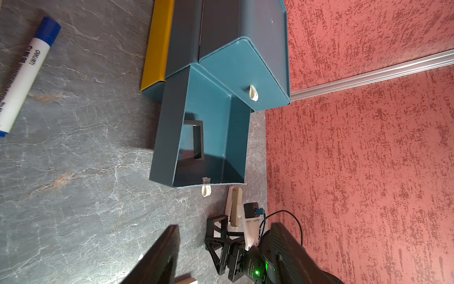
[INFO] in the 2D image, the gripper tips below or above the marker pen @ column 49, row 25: below
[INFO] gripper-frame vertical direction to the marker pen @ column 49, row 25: up
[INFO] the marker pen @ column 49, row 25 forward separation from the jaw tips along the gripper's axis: 17.5 centimetres
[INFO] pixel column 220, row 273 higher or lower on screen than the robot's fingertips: lower
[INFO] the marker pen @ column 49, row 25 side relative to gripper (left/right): left
